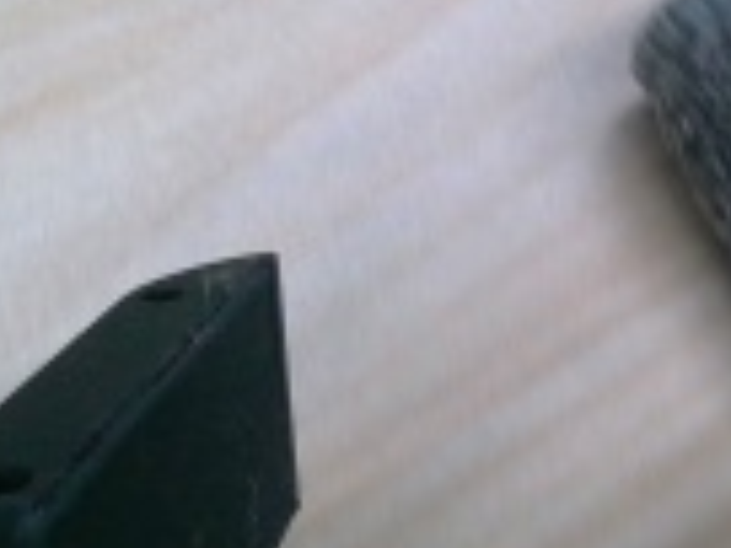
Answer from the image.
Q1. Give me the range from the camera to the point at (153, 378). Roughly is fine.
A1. About 0.08 m from the camera.

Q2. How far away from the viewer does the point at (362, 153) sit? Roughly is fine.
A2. The depth is 0.14 m.

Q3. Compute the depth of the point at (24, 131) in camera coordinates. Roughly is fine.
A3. Approximately 0.14 m.

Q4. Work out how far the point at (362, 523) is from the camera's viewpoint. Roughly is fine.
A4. 0.13 m from the camera.

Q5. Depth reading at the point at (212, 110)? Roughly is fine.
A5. Roughly 0.14 m from the viewpoint.

